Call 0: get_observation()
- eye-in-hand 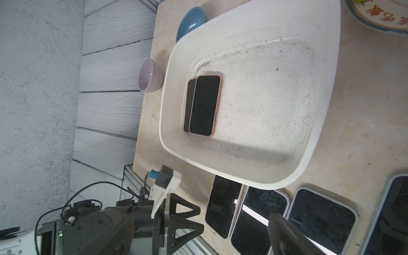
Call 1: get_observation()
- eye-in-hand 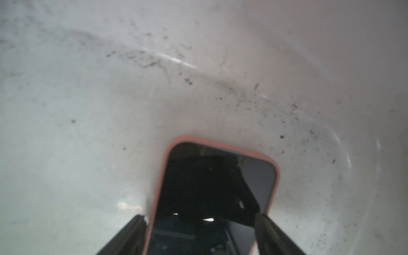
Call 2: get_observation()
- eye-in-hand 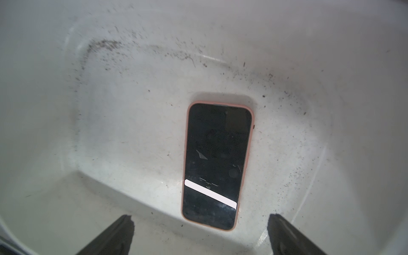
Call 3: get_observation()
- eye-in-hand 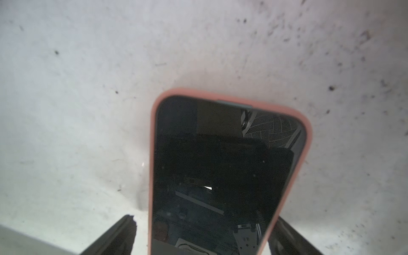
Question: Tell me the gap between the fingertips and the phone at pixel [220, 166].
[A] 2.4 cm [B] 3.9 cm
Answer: B

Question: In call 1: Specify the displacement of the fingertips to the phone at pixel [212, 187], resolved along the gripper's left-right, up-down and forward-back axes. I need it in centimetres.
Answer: right: 0.6 cm, up: 1.5 cm, forward: 0.7 cm

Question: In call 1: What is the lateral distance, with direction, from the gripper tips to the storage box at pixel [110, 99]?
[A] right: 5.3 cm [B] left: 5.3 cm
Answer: B

